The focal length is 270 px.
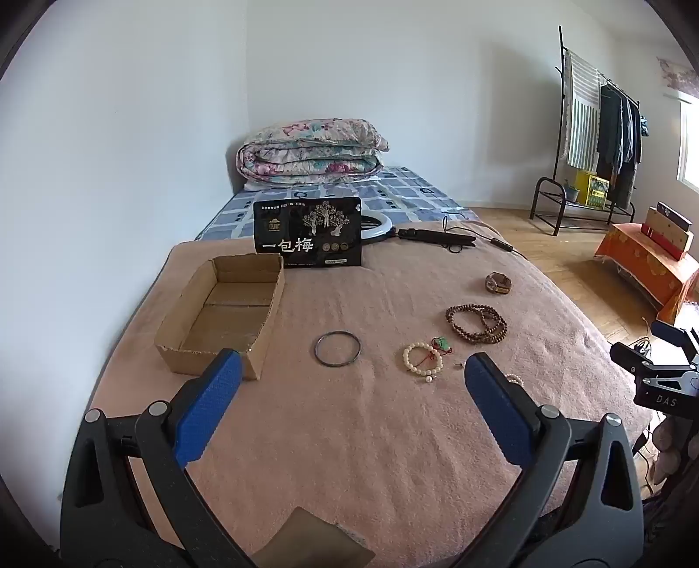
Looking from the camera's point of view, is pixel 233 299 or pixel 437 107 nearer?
pixel 233 299

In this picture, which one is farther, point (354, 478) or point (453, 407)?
point (453, 407)

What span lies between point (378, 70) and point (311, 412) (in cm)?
184.4

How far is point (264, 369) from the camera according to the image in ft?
1.193

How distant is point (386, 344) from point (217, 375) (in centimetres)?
34.0

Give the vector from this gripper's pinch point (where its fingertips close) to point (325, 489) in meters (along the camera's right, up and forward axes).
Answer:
(-0.027, -0.196, 0.092)

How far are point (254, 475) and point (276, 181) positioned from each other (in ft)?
4.025

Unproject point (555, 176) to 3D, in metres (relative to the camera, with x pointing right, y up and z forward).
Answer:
(1.514, 0.733, 1.464)

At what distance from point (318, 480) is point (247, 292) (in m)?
0.379

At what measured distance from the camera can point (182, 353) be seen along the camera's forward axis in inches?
11.96

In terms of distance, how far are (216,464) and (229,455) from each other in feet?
0.074

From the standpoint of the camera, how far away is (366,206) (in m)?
0.994

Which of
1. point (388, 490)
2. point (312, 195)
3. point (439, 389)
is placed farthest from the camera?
point (312, 195)

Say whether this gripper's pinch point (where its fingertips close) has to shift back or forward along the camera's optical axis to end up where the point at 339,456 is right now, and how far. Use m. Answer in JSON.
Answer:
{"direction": "forward", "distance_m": 0.128}

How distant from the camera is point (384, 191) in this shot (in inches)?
45.56

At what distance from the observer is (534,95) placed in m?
1.443

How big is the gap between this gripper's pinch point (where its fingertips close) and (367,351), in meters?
0.275

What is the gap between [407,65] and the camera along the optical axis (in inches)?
53.16

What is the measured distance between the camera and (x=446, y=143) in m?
1.676

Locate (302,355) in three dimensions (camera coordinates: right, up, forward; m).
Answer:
(-0.071, -0.119, 0.390)

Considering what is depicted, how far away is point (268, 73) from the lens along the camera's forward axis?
1.285 metres

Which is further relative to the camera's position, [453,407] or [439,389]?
[439,389]

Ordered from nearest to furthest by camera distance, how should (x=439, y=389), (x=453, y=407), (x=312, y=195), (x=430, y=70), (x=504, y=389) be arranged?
(x=504, y=389)
(x=453, y=407)
(x=439, y=389)
(x=312, y=195)
(x=430, y=70)

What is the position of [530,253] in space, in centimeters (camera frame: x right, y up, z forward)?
(106.0, 13.0, 133.5)

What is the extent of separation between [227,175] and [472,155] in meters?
1.669

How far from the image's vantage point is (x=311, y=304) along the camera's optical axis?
0.490 meters

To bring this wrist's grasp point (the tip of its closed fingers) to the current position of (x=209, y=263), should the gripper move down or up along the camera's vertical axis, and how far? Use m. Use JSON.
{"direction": "up", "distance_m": 0.061}
